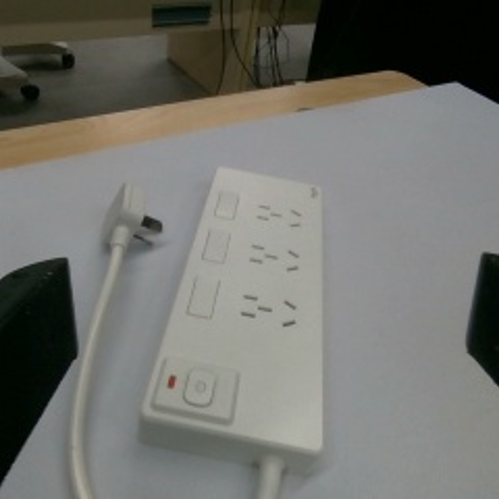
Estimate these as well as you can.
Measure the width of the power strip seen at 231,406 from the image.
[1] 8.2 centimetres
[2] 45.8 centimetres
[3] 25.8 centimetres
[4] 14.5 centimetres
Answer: [1] 8.2 centimetres
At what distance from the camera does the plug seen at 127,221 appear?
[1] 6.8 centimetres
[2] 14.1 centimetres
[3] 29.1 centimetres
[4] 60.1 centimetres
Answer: [3] 29.1 centimetres
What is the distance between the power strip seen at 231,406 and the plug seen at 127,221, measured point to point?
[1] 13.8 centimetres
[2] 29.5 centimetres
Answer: [1] 13.8 centimetres
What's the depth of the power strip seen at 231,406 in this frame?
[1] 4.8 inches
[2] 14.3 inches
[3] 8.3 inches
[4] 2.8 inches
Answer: [3] 8.3 inches
